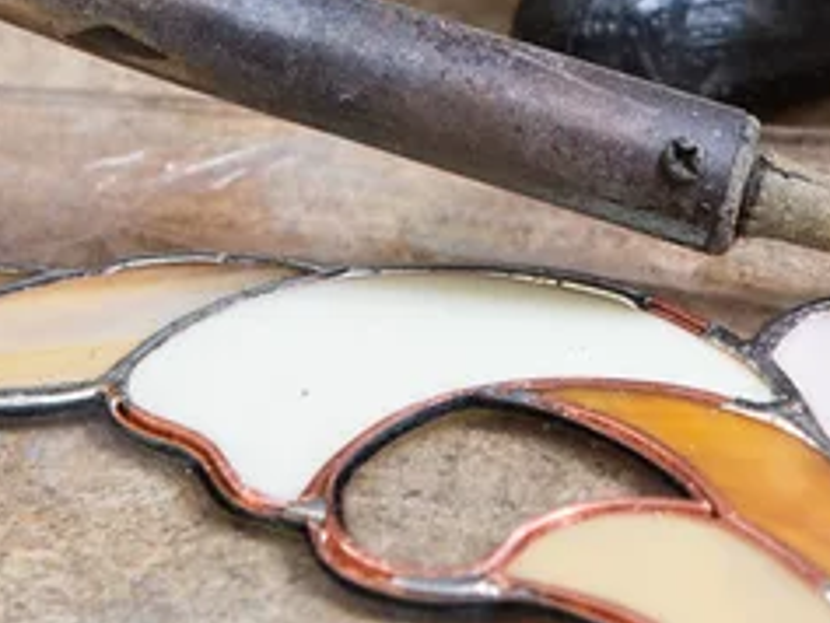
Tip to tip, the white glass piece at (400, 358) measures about 7cm.
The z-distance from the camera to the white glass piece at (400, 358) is 39cm.
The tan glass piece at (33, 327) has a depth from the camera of 40cm.
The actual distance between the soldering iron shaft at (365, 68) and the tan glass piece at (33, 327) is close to 5cm.
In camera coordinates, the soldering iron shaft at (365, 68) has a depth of 38cm.
